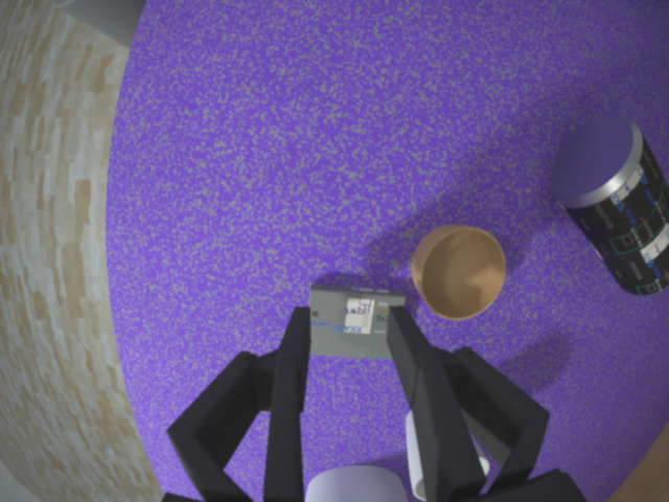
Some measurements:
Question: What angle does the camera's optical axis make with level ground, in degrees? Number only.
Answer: 78

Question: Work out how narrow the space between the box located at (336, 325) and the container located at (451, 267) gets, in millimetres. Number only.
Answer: 8

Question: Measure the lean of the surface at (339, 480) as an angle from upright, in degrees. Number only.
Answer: 5

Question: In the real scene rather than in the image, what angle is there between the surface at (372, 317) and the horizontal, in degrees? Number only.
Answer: 0

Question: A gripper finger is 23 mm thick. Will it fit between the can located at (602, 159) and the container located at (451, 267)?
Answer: Yes

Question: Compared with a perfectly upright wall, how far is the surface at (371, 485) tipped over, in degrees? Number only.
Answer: 4

